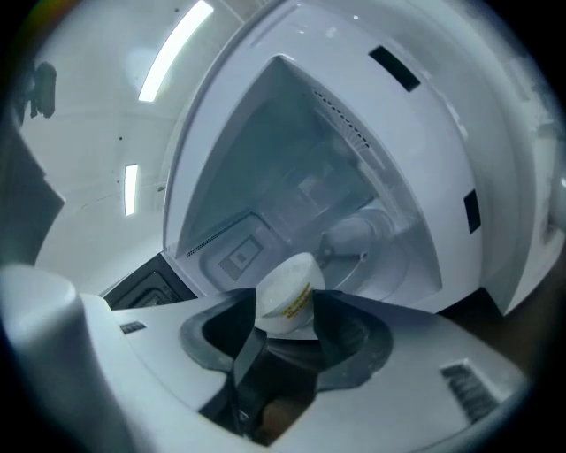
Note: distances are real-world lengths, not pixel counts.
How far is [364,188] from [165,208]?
1.184ft

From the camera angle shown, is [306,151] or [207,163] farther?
[306,151]

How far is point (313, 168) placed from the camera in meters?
0.304

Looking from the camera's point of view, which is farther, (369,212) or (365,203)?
(365,203)

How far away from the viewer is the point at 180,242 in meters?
0.159

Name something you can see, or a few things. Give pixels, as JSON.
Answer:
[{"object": "round glass tray", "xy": [389, 257]}]

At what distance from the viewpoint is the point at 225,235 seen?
29.6cm

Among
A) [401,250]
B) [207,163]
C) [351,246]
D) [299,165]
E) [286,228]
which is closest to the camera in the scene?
[207,163]

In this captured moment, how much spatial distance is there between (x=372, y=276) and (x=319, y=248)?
5.91 inches

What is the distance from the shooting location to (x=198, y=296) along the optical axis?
19.2 centimetres

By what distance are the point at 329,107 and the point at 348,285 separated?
0.161 m

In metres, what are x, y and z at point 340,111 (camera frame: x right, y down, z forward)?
(0.029, -0.060, 0.054)

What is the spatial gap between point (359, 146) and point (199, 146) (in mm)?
111

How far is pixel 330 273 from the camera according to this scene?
0.560 ft

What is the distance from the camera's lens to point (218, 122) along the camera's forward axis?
2.51 inches

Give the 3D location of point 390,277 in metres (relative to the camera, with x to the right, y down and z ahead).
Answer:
(0.098, 0.048, 0.100)

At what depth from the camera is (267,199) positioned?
378 mm

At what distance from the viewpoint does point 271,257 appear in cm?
38.2
